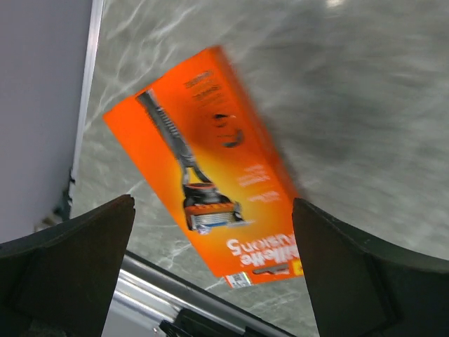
Moving straight along its axis, the tool tip reaches the level of the pack @ (211,169) after 5 cm.
